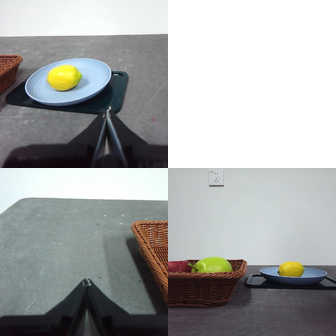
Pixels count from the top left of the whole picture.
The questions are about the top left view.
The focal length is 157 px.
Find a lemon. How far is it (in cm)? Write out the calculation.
Pixel: (64, 77)
Endpoints: (48, 83), (80, 72)
Span in the image = √((80 - 48)² + (83 - 72)²) = 34 px
True span ≈ 7.3 cm
Distance from the camera = focal length · true span / span in the image = 157 · 7.3 / 34 = 33.7 cm
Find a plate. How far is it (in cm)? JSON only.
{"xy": [93, 78], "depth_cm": 39.7}
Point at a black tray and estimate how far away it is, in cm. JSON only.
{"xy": [116, 94], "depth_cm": 34.7}
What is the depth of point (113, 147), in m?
0.098
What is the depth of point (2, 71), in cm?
35.6
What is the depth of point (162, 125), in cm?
27.2
